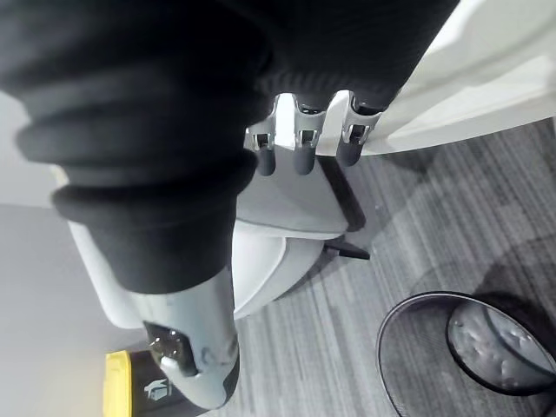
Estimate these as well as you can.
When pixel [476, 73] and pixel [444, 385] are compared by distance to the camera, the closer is pixel [476, 73].
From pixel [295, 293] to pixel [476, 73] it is 836mm.
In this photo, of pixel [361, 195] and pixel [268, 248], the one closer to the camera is pixel [268, 248].
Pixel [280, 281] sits 569mm from the camera.
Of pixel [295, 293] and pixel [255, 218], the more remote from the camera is pixel [295, 293].
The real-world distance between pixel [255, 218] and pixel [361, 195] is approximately 408mm.
